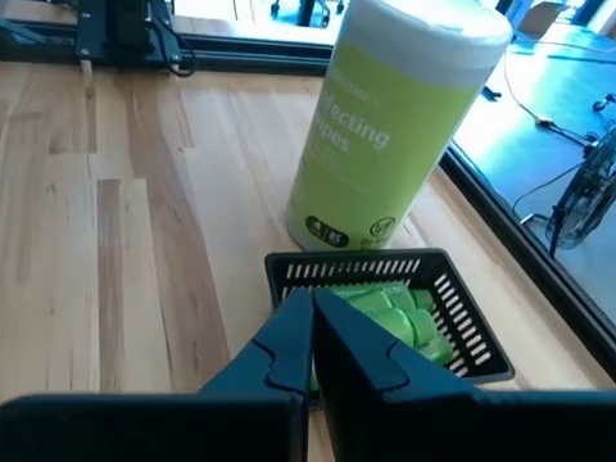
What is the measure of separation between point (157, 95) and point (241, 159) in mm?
148

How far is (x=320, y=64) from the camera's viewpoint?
0.63 meters

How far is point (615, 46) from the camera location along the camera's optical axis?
4.36 meters

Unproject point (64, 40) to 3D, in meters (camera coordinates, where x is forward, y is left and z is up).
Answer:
(0.492, 0.302, 0.237)

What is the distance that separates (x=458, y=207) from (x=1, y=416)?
0.51 m

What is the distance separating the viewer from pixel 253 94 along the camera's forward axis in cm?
55.6

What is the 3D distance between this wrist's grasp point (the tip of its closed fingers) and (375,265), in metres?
0.23

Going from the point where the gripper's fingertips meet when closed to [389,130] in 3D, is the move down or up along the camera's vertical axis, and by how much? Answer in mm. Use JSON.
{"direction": "up", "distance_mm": 85}

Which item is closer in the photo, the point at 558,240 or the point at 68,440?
the point at 68,440

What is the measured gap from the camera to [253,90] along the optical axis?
1.840ft

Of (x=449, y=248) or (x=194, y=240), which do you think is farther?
(x=449, y=248)

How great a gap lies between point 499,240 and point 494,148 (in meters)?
2.19

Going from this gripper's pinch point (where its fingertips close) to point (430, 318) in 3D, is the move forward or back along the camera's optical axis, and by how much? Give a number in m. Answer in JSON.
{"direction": "forward", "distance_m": 0.177}

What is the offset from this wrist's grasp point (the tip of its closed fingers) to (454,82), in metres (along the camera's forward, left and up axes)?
(0.148, -0.086, 0.108)

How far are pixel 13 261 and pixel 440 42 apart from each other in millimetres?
332

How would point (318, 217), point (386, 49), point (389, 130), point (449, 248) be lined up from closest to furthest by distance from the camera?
point (386, 49)
point (389, 130)
point (318, 217)
point (449, 248)

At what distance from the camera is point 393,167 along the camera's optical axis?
29.9 centimetres

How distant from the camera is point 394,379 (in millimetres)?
62

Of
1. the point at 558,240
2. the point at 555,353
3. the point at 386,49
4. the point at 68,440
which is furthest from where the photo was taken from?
the point at 558,240

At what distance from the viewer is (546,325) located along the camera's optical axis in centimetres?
40.1

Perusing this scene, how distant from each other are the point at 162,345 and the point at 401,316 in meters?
0.17

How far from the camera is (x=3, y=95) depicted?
0.42 m

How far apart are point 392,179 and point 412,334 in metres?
0.11

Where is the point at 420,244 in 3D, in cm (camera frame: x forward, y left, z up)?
(43.5, -11.3, -1.4)

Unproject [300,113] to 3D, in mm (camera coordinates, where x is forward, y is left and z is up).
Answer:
(552, 10, 155)

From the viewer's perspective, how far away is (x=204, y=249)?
35.6 cm

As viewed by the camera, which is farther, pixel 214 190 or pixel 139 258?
pixel 214 190
